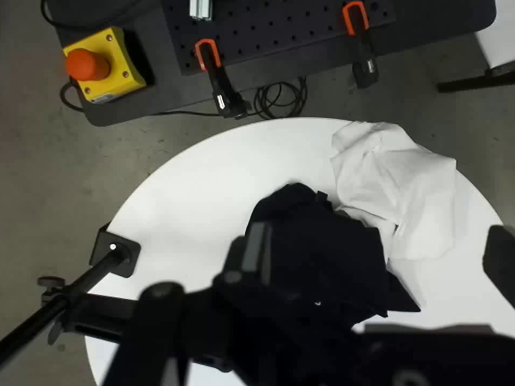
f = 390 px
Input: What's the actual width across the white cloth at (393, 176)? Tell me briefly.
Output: 20.3 cm wide.
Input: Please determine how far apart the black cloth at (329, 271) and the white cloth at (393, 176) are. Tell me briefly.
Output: Around 20.3 cm, point to point.
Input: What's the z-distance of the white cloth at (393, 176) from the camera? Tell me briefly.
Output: 69.2 cm or so.
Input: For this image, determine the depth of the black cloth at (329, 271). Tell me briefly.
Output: I'd estimate 69.1 cm.
